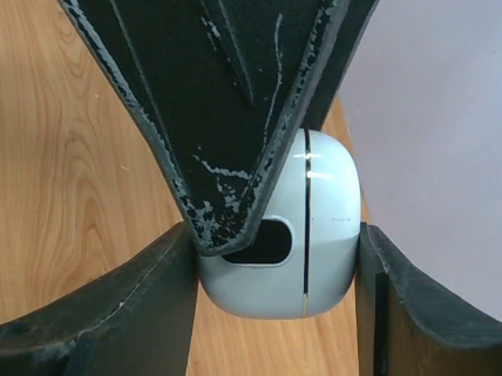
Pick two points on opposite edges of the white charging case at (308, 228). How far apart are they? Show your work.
Real size ≈ 5.0 cm
Edges: (241, 316), (355, 169)
Size in the image = √((355 − 241)² + (316 − 169)²) = 186 px
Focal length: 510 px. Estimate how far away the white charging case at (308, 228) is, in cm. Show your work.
Depth = focal length × real size / size in the image = 510 × 5.0 / 186 = 13.7 cm
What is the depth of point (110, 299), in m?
0.090
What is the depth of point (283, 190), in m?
0.126
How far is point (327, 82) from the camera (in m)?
0.148
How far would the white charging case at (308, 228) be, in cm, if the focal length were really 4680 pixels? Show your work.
Depth = focal length × real size / size in the image = 4680 × 5.0 / 186 = 125.8 cm
